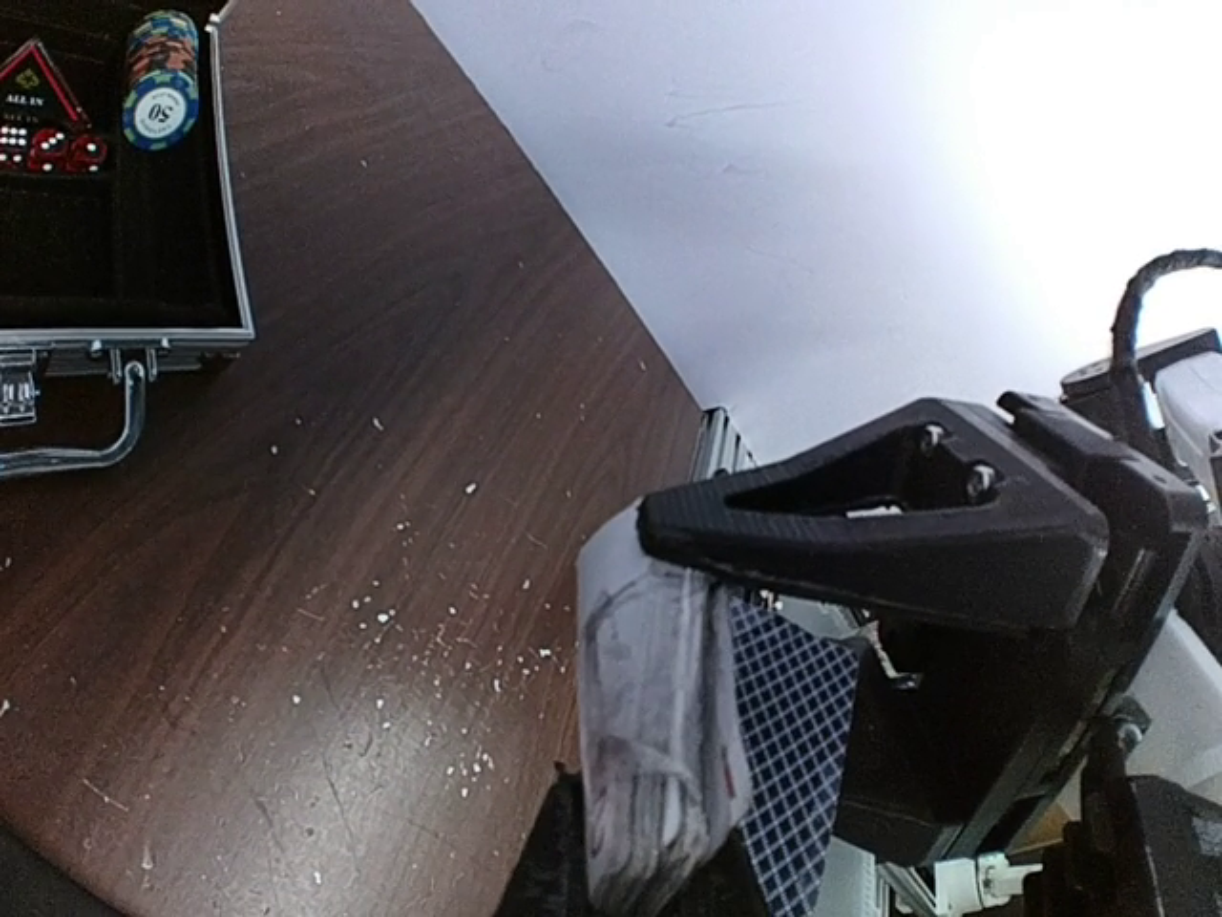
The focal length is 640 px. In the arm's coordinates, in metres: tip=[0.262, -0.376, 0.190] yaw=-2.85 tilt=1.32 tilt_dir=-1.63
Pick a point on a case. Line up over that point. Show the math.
Case: pixel (121, 258)
Where the gripper would land: (635, 806)
Offset right in the image ≈ -0.139 m
Offset up in the image ≈ 0.170 m
Image right, in the arm's axes = (cos(yaw), sin(yaw)) = (cos(-2.85), sin(-2.85)) = (-0.958, -0.287)
Image up, in the arm's axes = (-sin(yaw), cos(yaw)) = (0.287, -0.958)
Move = offset right × image right + offset up × image up = -0.139 × (-0.958, -0.287) + 0.170 × (0.287, -0.958) = (0.182, -0.123) m
New position = tip + move = (0.262, -0.376) + (0.182, -0.123) = (0.444, -0.499) m
Distance to move = √(0.182² + (-0.123)²) = 0.220 m
Already lined up (within 0.02 m)? 0.220 ≥ 0.02, so no
